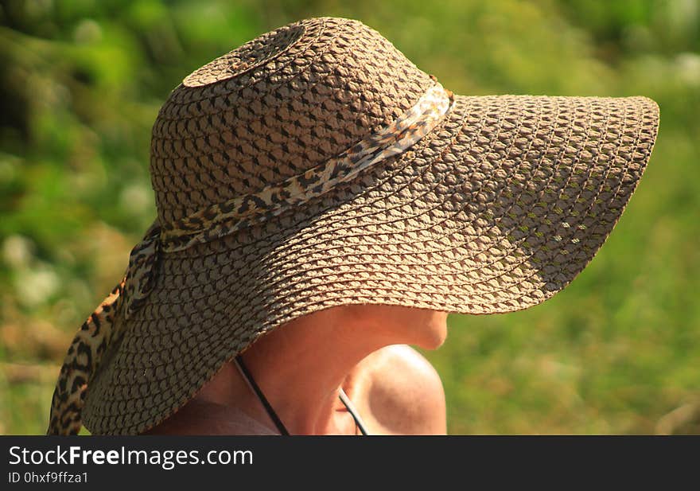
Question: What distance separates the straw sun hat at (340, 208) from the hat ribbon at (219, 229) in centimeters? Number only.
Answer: 8.0

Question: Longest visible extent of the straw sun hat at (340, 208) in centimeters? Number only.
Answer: 40.6

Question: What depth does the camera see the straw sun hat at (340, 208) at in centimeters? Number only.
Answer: 91.7

